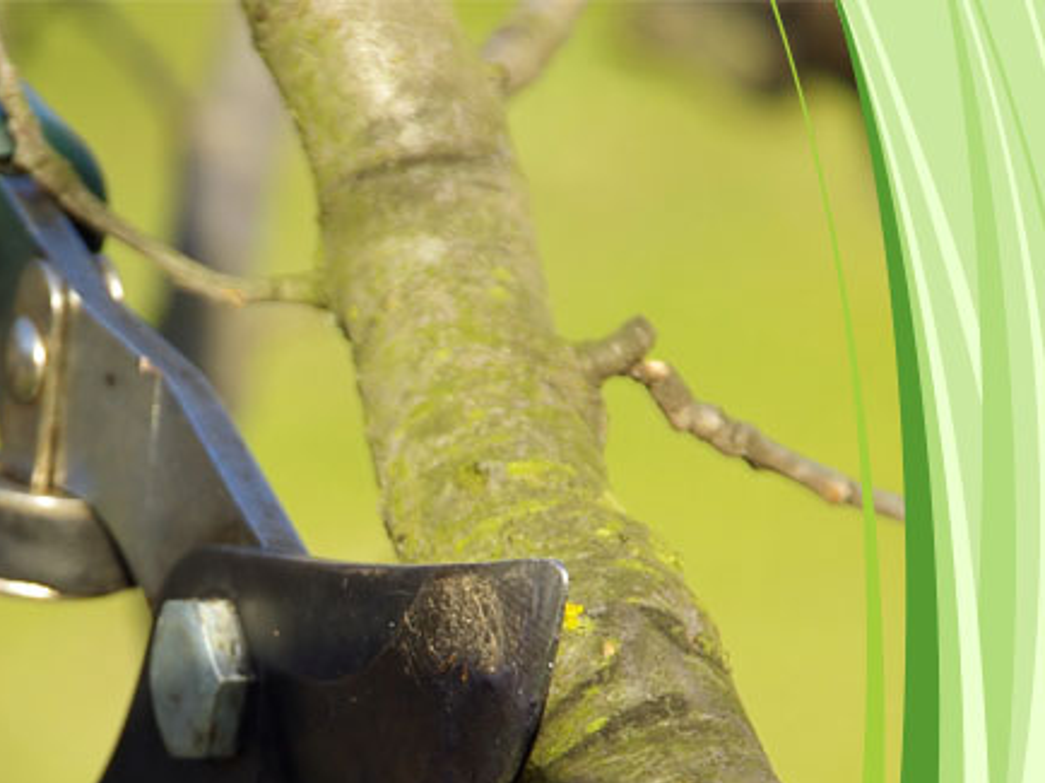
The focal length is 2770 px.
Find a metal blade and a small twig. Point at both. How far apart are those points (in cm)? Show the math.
Metal blade: pixel (304, 760), depth: about 38.8 cm
Small twig: pixel (716, 420), depth: about 43.8 cm
Difference in the image plane: about 8.2 cm
Depth difference = 43.8 - 38.8 = 5.0 cm
Total distance = sqrt(difference in the image plane^2 + depth difference^2) = sqrt(8.2^2 + 5.0^2) = 9.6 cm
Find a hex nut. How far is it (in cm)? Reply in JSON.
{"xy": [198, 678], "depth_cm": 40.2}
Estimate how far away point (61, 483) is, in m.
0.456
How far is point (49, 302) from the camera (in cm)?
44.7
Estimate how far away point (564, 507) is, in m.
0.380
